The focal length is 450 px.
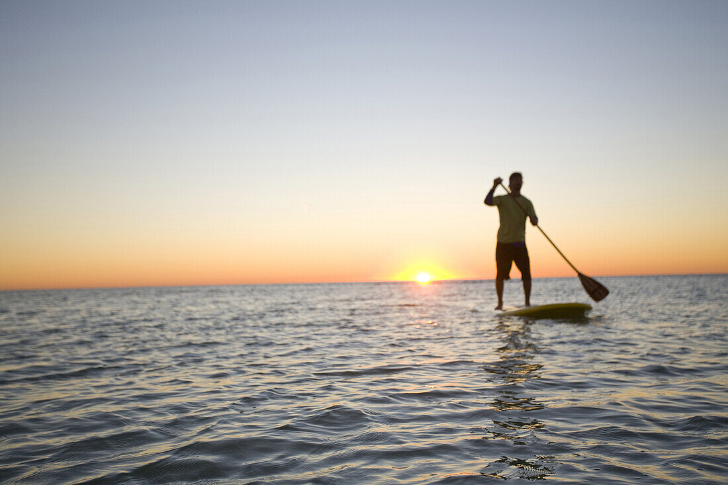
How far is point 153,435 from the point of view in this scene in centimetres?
333

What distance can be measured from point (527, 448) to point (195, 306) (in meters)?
22.8

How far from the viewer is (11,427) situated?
3.66 metres

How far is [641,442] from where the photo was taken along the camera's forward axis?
9.52ft

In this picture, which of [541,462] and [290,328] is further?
[290,328]

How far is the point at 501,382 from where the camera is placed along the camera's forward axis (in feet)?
14.9

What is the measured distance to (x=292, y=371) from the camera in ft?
18.5

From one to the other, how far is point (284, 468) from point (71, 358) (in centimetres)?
619

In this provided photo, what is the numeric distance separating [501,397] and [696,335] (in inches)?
236

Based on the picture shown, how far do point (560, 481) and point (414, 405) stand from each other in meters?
1.72

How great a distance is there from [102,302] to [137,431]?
32.0m

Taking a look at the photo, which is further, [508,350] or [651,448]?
[508,350]

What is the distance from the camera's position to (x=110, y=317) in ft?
53.2

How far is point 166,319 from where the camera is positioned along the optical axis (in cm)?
1520

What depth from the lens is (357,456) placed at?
9.16 ft

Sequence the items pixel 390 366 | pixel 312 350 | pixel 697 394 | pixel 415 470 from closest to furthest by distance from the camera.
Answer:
1. pixel 415 470
2. pixel 697 394
3. pixel 390 366
4. pixel 312 350

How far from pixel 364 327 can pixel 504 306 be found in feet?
19.1

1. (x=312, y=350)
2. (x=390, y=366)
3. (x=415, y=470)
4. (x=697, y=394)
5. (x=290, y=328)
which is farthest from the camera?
(x=290, y=328)

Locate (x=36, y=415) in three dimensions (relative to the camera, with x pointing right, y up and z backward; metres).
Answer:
(-2.92, -1.54, -4.04)

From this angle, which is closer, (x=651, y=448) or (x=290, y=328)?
(x=651, y=448)

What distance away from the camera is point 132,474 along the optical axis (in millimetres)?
2629

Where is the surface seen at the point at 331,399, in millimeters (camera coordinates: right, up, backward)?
(-298, -1456, -4203)

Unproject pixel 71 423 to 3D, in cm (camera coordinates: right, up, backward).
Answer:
(-243, -150, -376)
